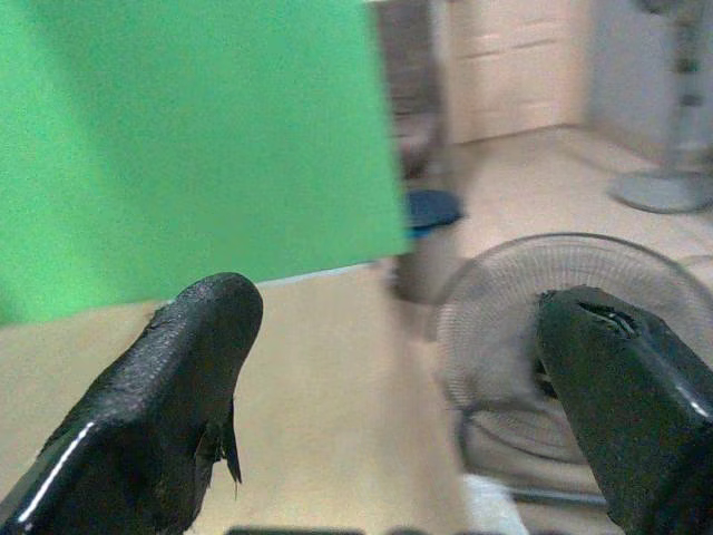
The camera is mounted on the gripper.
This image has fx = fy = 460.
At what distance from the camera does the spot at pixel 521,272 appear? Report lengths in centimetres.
79.0 centimetres
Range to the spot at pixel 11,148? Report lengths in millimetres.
393 millimetres
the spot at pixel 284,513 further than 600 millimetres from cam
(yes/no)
no
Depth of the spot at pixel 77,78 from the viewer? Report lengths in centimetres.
36.3 centimetres
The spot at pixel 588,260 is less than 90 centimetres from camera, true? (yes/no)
yes
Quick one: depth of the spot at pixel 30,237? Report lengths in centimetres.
44.0 centimetres
